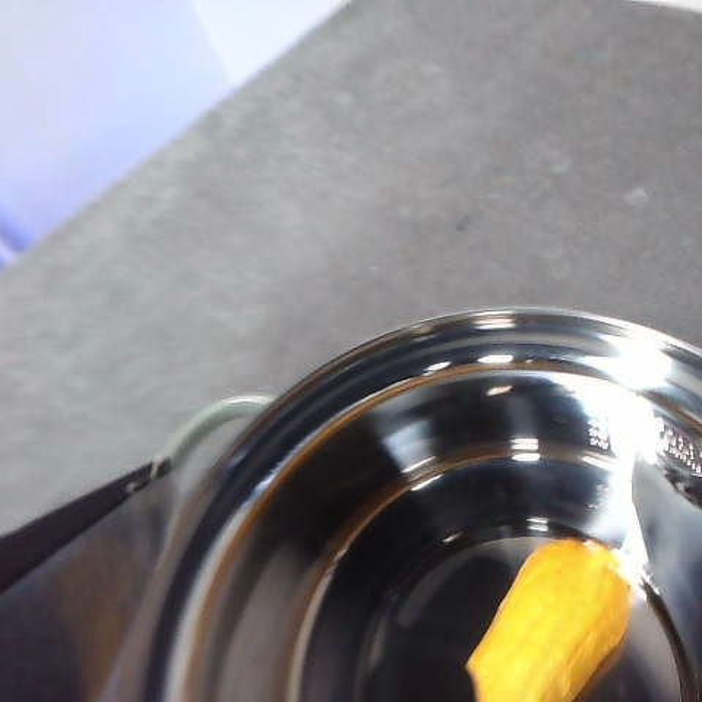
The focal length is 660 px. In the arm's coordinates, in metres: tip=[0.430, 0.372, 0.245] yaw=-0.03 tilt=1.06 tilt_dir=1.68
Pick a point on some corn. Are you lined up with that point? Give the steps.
Corn: at (562, 617)
Going straight down, the gripper lands at: (489, 649)
Gap right in the picture ≈ 0.027 m
Gap up in the picture ≈ 0.009 m
Picture right, in the arm's axes = (cos(yaw), sin(yaw)) = (cos(-0.03), sin(-0.03)) = (1.000, -0.030)
Picture up, in the arm's axes = (-sin(yaw), cos(yaw)) = (0.030, 1.000)
Move = gap right * picture right + gap up * picture up = 0.027 * (1.000, -0.030) + 0.009 * (0.030, 1.000) = (0.027, 0.008) m
New position = tip + move = (0.430, 0.372) + (0.027, 0.008) = (0.457, 0.380) m
Distance to move = sqrt(0.027^2 + 0.008^2) = 0.028 m
Lined up (within 0.02 m)? 0.028 >= 0.02, so no
